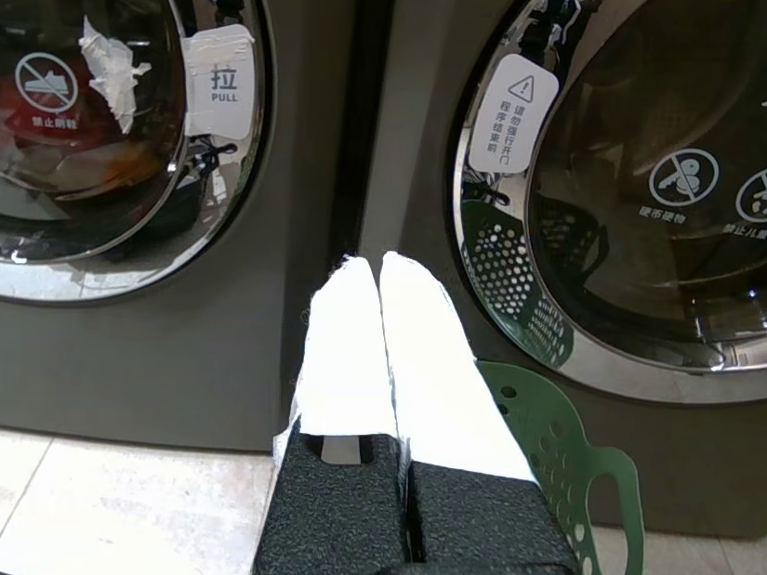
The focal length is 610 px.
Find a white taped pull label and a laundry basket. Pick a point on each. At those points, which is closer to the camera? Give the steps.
White taped pull label: at (522, 89), depth ~ 48.0 cm
Laundry basket: at (567, 461), depth ~ 64.2 cm
Compare the depths: 48.0 < 64.2
Closer to the camera: white taped pull label
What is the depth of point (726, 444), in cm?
72.4
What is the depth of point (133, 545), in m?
0.803
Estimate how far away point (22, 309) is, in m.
0.727
